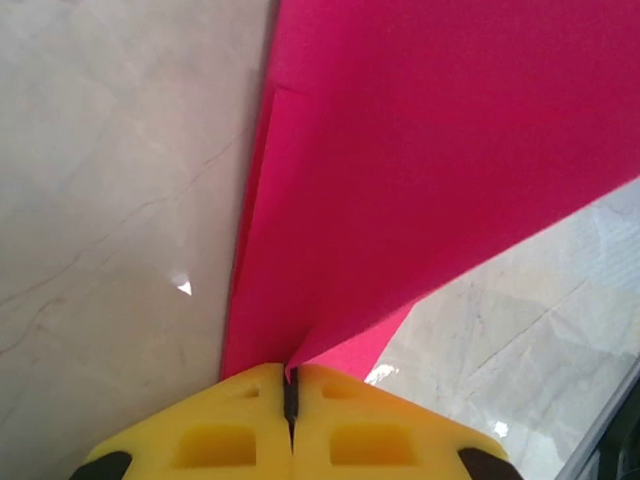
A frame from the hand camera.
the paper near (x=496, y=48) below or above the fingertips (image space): above
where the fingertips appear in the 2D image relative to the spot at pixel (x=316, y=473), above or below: above
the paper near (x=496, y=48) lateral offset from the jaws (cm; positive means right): 3.2
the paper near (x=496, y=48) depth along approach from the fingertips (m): 0.016
